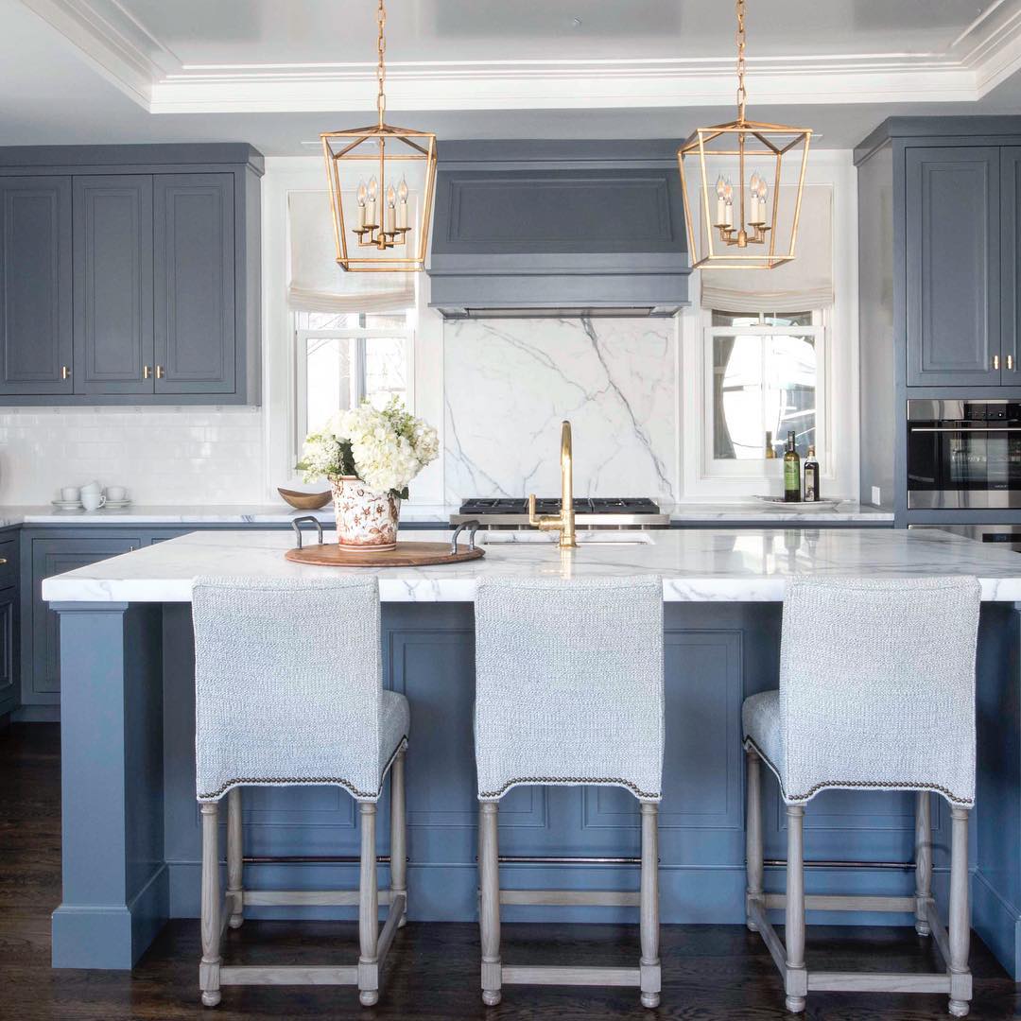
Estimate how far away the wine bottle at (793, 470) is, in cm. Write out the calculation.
Edge pixels: (792, 430), (791, 502)
True size ≈ 33.5 cm
Apparent size = sqrt((792 - 791)^2 + (502 - 430)^2) = 72 px
Focal length ≈ 1100 px
Depth = focal length * true size / apparent size = 1100 * 33.5 / 72 = 511.8 cm
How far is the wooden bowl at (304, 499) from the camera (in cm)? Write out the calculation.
Edge pixels: (278, 493), (332, 497)
True size ≈ 24.7 cm
Apparent size = sqrt((332 - 278)^2 + (497 - 493)^2) = 54 px
Depth = focal length * true size / apparent size = 1100 * 24.7 / 54 = 503.1 cm
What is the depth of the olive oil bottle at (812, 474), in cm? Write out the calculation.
Edge pixels: (811, 446), (812, 501)
True size ≈ 25.3 cm
Apparent size = sqrt((812 - 811)^2 + (501 - 446)^2) = 55 px
Depth = focal length * true size / apparent size = 1100 * 25.3 / 55 = 506.0 cm
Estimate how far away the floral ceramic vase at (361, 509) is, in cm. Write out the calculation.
Edge pixels: (353, 476), (353, 551)
True size ≈ 19.7 cm
Apparent size = 551 - 476 = 75 px
Depth = focal length * true size / apparent size = 1100 * 19.7 / 75 = 288.9 cm
